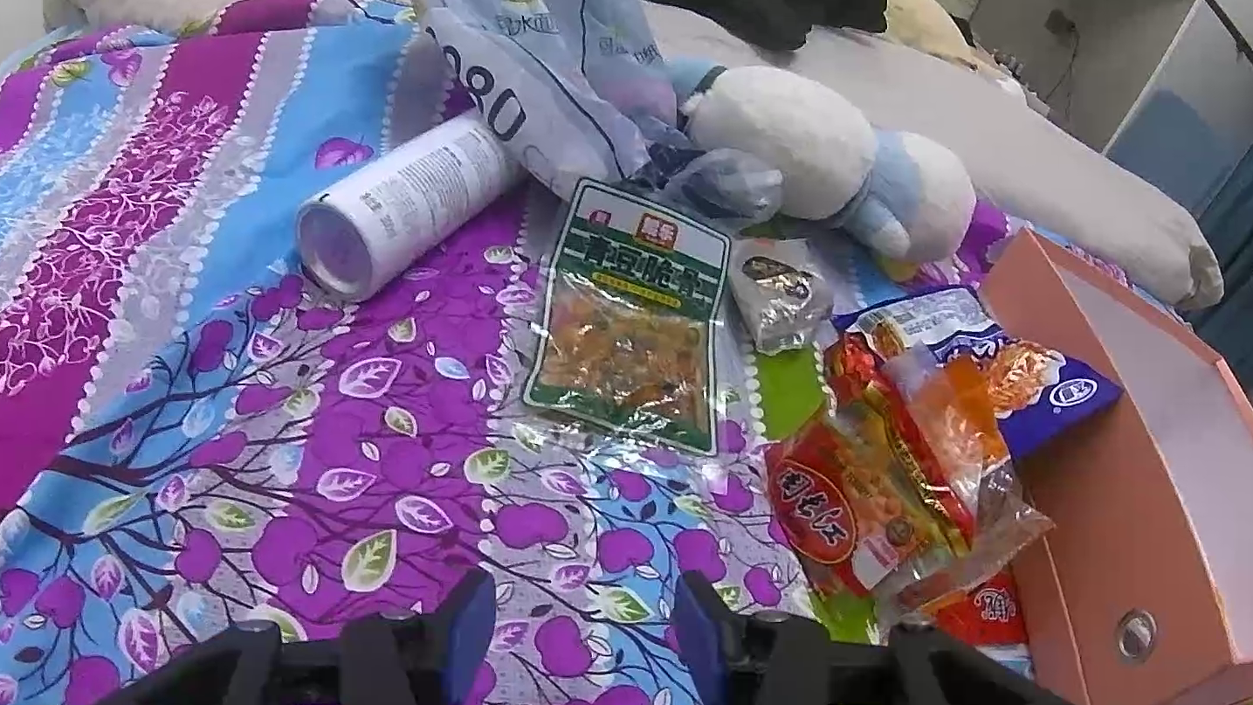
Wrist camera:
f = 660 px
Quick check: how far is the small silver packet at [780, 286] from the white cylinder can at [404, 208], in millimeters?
Best guess: 213 mm.
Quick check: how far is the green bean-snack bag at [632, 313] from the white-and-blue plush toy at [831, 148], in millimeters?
Best guess: 192 mm.
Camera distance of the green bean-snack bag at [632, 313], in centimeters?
About 35 cm.
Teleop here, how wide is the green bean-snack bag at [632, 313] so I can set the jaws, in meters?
Around 0.10 m, I'd say.
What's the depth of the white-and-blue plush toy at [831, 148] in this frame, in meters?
Roughly 0.39 m from the viewpoint.
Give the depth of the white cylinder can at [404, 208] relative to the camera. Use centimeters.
The white cylinder can at [404, 208] sits about 30 cm away.
